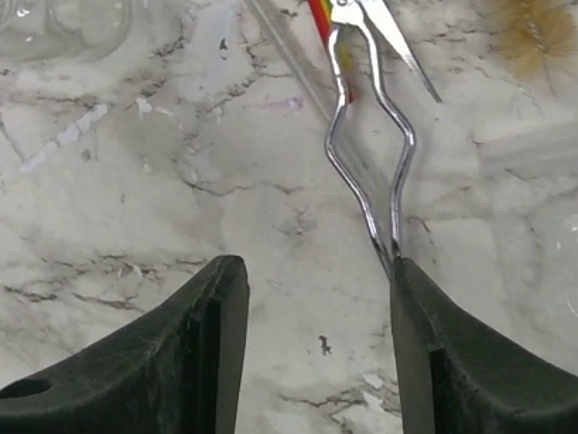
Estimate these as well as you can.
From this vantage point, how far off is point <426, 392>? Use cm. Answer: 10 cm
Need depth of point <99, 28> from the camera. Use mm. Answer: 258 mm
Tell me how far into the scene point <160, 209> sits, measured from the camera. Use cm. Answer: 28 cm
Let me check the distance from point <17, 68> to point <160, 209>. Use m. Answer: 0.09 m
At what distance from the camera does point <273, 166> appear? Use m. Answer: 0.26 m
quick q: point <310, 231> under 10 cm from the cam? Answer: no
